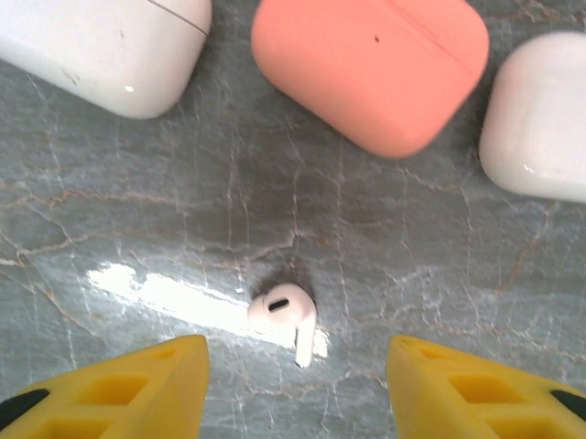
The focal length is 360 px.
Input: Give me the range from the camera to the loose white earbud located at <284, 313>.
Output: 11.9 centimetres.
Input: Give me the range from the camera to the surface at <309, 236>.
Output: 12.2 centimetres.
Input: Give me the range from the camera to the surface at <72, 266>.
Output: 12.3 centimetres.
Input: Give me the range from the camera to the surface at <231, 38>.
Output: 10.6 centimetres.
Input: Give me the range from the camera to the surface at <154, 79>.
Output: 9.4 centimetres.
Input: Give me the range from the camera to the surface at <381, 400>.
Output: 13.9 centimetres.
